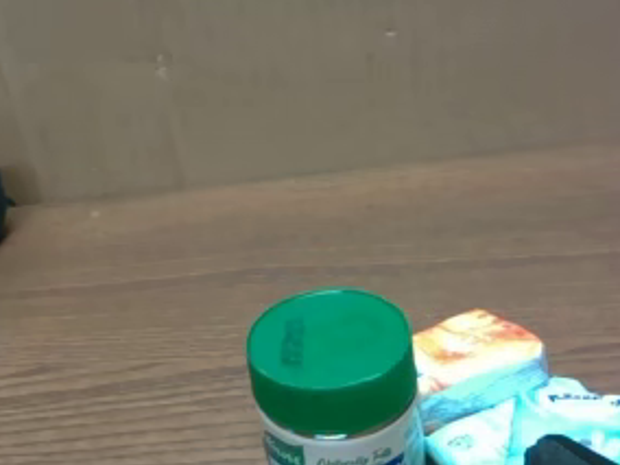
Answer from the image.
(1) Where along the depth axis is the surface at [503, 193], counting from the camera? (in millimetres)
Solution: 562 millimetres
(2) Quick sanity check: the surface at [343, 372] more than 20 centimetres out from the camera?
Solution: yes
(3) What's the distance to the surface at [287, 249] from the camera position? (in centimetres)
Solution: 52.4 centimetres
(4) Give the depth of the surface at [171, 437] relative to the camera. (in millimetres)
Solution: 366 millimetres
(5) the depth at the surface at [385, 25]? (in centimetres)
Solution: 57.4 centimetres
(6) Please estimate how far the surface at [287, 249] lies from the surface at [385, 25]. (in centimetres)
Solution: 19.9 centimetres
